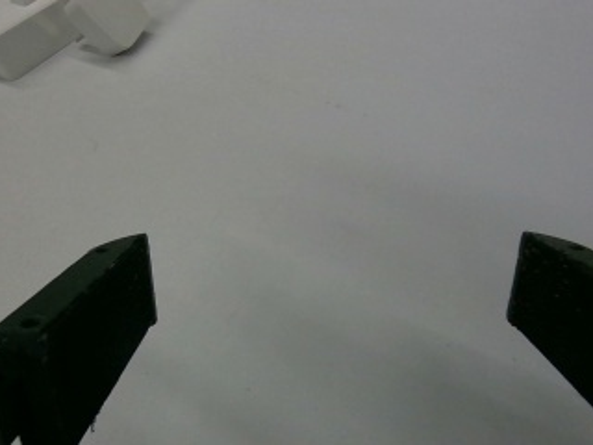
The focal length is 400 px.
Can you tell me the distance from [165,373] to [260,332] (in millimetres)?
32

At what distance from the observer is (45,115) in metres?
0.208

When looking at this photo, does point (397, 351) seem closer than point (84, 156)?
Yes

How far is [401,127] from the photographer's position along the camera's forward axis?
187 millimetres

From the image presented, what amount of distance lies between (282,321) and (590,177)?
138 mm

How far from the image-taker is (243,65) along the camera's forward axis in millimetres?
224

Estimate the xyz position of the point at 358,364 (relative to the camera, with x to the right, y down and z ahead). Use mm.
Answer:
(19, 44, 125)

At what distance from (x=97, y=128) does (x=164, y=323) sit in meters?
0.116

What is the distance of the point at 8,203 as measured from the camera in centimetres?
17.4

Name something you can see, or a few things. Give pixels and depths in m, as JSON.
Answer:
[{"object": "plug", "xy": [112, 23], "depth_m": 0.223}]

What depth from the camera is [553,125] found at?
0.182 m

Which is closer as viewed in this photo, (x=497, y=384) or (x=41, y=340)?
(x=41, y=340)

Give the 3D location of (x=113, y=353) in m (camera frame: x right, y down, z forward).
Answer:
(-0.034, 0.024, 0.075)

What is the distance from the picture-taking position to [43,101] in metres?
0.216

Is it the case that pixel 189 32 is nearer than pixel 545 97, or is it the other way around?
pixel 545 97

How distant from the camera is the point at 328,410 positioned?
11.8cm

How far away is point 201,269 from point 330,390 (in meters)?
0.063

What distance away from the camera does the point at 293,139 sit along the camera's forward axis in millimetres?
186
